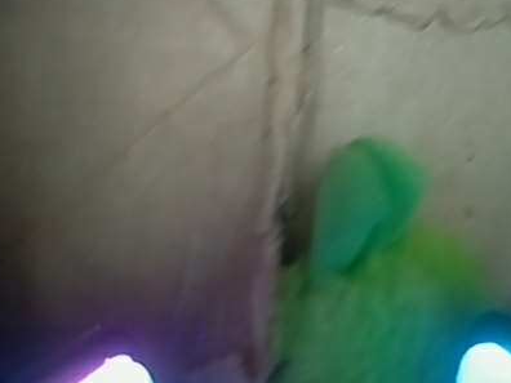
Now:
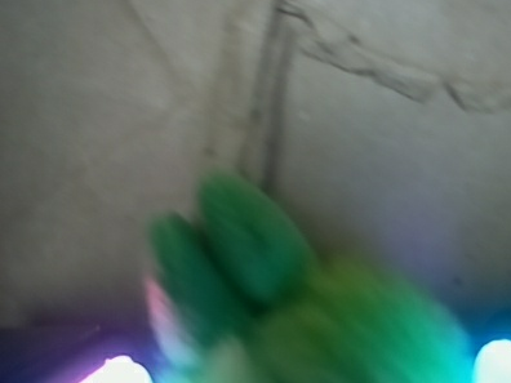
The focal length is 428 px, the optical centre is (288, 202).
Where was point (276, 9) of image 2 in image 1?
out of view
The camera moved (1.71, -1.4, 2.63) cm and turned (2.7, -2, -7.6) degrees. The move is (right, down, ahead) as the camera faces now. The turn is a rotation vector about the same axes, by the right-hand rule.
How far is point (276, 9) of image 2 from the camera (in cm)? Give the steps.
Match in image 1: out of view, so can't triangulate
Depth by eye ~ 7.4 cm
